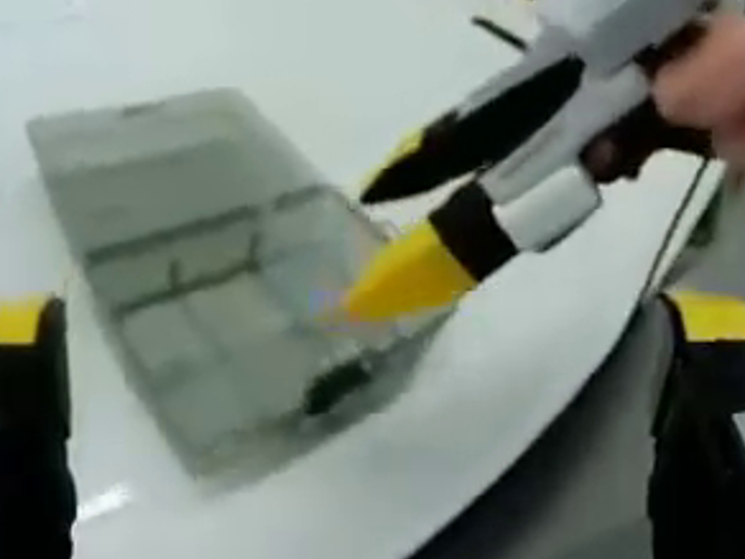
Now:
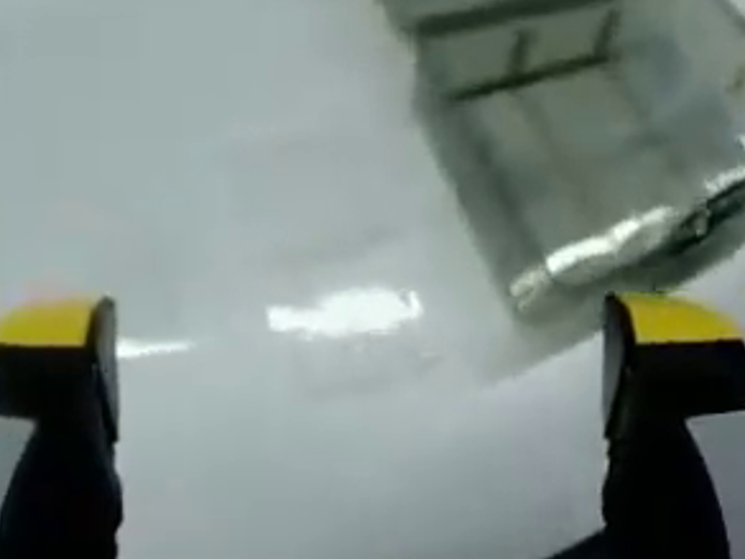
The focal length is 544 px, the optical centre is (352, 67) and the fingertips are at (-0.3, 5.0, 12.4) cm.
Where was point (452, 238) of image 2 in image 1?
[132, 415]
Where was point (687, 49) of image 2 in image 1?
[330, 250]
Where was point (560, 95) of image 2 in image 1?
[213, 300]
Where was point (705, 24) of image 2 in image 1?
[338, 230]
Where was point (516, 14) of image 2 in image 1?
[167, 241]
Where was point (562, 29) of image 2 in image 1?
[211, 247]
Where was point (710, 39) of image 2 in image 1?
[344, 242]
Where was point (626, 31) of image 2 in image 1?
[270, 243]
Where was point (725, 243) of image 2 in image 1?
[374, 402]
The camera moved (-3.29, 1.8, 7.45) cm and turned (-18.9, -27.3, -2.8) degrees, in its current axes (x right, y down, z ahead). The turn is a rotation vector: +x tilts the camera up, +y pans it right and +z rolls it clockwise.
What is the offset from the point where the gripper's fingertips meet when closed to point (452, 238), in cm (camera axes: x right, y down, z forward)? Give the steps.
In image 1: (132, 415)
Lens distortion: too large to triangulate
Depth by eye ≈ 19.5 cm
Right of the camera ≈ 3.8 cm
Down from the camera ≈ 6.4 cm
Offset = (right, down, depth) − fingertips = (3.8, 6.4, 19.5) − (-0.3, 5.0, 12.4) = (4.1, 1.4, 7.1) cm
Would the fingertips close on that exact spot? no
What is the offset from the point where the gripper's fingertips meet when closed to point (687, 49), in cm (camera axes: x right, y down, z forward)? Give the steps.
In image 1: (330, 250)
Lens distortion: too large to triangulate
Depth by eye ≈ 25.2 cm
Right of the camera ≈ 18.0 cm
Down from the camera ≈ -1.0 cm
Offset = (right, down, depth) − fingertips = (18.0, -1.0, 25.2) − (-0.3, 5.0, 12.4) = (18.3, -6.0, 12.8) cm
Would the fingertips close on that exact spot? no
